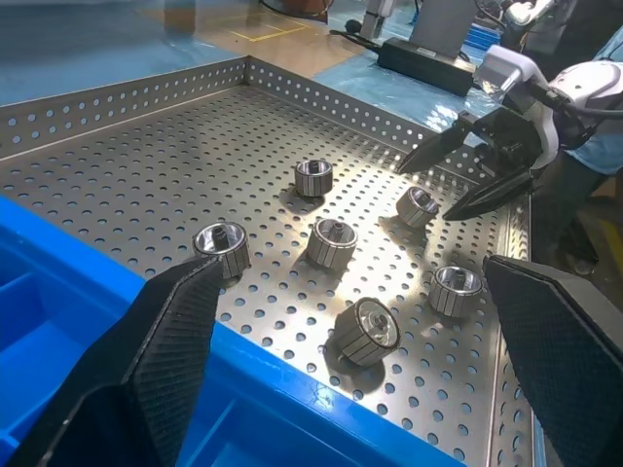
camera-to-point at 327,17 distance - 103 cm
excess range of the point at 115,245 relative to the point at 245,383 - 11 cm
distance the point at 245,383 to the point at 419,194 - 26 cm
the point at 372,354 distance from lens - 21 cm
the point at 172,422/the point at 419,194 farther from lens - the point at 419,194
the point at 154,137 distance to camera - 37 cm
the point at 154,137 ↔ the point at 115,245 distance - 16 cm
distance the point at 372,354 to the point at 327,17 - 105 cm
